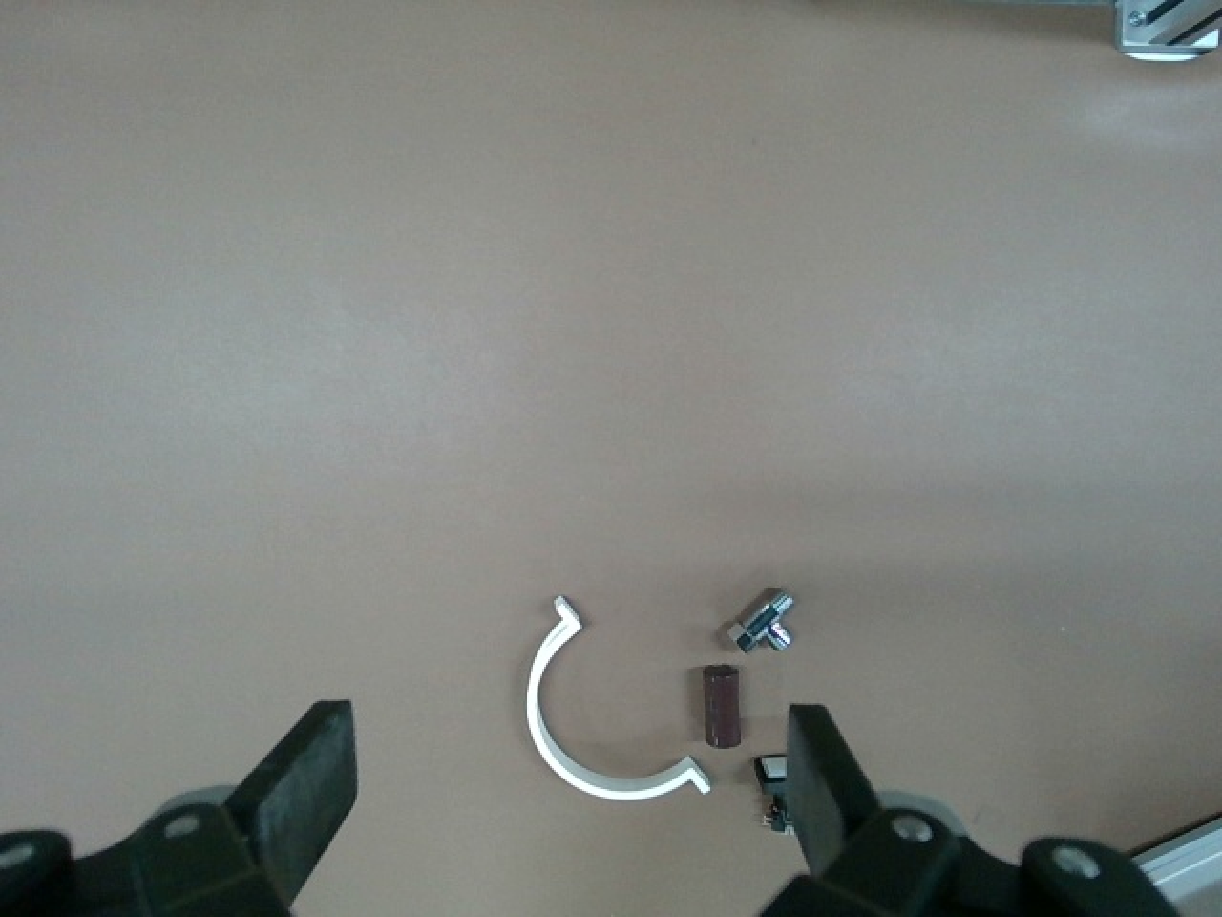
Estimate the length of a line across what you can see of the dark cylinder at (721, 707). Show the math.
Actual size ≈ 6.6 cm
Opposite edges: (720, 665), (723, 747)
Size in the image = √((723 - 720)² + (747 - 665)²) = 82 px
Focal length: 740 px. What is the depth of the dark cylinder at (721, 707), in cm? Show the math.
Distance from the camera = focal length × actual size / size in the image = 740 × 6.6 / 82 = 59.6 cm
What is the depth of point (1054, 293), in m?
0.616
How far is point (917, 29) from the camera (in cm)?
59.8
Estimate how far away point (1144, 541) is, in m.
0.632
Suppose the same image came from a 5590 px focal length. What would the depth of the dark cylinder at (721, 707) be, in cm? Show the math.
Distance from the camera = focal length × actual size / size in the image = 5590 × 6.6 / 82 = 449.9 cm
